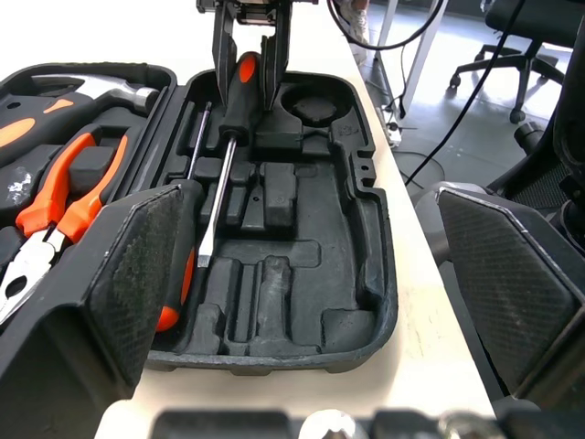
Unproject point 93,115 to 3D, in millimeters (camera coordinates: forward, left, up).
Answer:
(273, 153, 79)

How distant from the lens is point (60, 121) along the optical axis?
0.253 meters

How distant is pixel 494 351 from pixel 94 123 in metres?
0.292

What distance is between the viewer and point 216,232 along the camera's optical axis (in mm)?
210

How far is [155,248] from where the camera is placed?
3.07 inches

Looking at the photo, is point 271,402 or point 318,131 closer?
point 271,402

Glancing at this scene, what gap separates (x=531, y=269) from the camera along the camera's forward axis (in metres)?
0.064

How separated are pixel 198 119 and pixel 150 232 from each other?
215 millimetres

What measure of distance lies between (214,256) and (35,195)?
0.382 feet

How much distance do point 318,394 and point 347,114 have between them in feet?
0.638

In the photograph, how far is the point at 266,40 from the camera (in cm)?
25.4

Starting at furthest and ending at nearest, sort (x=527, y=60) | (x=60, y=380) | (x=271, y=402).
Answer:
(x=527, y=60) > (x=271, y=402) > (x=60, y=380)

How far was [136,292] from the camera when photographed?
68 mm

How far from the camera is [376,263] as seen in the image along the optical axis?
193 millimetres

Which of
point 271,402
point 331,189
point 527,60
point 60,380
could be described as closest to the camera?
point 60,380

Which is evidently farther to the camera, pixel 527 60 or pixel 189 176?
pixel 527 60

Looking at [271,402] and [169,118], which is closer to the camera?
[271,402]

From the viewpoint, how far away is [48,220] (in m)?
0.199

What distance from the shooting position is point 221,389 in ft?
0.601

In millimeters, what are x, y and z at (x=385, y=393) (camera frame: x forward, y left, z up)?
(184, -47, -90)

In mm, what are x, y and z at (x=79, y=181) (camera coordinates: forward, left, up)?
(227, 136, 24)
